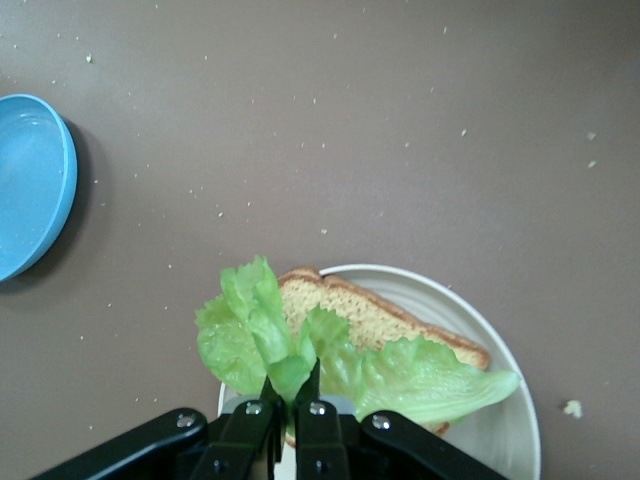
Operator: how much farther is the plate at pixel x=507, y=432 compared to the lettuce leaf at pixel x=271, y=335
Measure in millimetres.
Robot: ~82 mm
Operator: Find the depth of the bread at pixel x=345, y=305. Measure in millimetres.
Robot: ~239 mm
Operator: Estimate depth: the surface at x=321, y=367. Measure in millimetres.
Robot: ~149 mm
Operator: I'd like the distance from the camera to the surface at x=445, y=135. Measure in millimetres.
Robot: ~278 mm
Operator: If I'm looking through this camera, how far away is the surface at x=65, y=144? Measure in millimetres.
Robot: ~356 mm
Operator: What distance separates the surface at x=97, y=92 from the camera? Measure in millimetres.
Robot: ~398 mm
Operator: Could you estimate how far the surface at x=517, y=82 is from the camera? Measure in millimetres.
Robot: ~269 mm
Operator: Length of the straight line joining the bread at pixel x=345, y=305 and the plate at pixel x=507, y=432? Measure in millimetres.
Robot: ~116 mm
